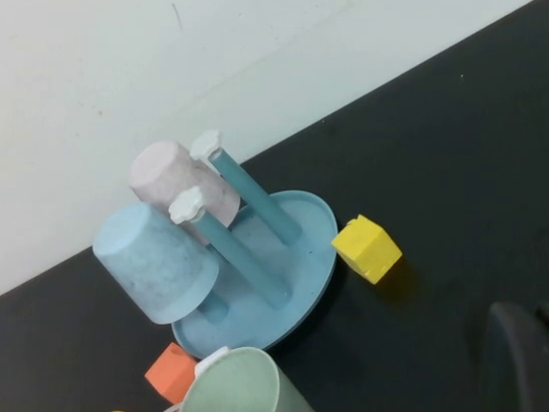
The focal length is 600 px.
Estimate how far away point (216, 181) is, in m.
0.445
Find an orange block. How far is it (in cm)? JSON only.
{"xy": [171, 374], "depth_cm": 41.9}
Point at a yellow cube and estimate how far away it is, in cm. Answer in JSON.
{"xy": [363, 244], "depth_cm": 39.5}
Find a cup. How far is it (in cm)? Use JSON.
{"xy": [242, 381], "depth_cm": 34.8}
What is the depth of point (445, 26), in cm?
52.3
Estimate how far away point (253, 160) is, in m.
0.582
